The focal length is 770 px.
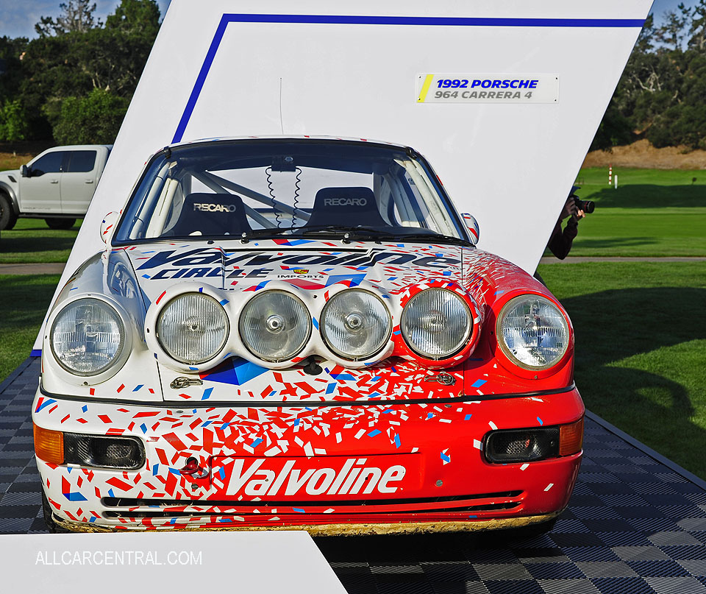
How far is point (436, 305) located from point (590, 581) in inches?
45.4

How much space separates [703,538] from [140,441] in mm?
2205

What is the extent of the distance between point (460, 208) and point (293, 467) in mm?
4108

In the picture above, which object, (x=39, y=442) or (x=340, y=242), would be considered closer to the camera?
(x=39, y=442)

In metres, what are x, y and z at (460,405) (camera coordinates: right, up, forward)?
(0.32, -0.32, 2.29)

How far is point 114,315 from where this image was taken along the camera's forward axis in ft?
7.57

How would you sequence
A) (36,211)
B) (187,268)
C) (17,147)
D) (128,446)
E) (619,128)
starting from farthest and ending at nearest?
(17,147)
(619,128)
(36,211)
(187,268)
(128,446)

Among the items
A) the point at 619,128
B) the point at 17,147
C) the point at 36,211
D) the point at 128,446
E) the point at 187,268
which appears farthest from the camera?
the point at 17,147

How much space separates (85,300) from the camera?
2.32 meters

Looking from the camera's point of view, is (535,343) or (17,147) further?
(17,147)

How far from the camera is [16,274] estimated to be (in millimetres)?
11500

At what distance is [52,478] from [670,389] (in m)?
4.71

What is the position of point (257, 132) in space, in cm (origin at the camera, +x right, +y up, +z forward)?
(-71, 122, 575)

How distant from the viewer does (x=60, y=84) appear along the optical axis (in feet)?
226

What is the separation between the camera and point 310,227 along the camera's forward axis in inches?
125

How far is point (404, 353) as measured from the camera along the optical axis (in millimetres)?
2322

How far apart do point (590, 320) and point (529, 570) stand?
6.31 meters

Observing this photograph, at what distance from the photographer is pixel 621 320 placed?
865 cm

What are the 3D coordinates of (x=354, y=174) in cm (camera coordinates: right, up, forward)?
(1, 75, 471)

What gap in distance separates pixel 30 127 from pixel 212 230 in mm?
71193

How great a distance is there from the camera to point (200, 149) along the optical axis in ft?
12.0

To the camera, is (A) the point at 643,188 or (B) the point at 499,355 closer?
(B) the point at 499,355

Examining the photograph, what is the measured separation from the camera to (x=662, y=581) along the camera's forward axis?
2.65 metres
